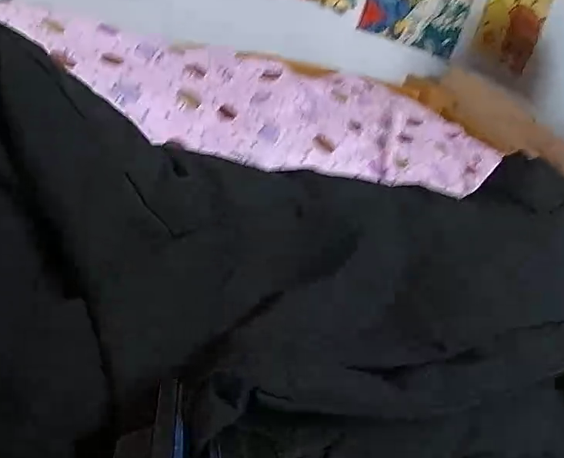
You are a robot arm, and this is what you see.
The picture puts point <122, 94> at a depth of 11.9 in.
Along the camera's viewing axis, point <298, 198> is 6.2 in out.
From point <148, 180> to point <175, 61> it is 10.5 in.
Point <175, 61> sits 14.6 in from the camera.
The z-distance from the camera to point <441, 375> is 5.3 in.
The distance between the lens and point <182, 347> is 4.5 in.
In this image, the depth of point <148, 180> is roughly 5.5 in.
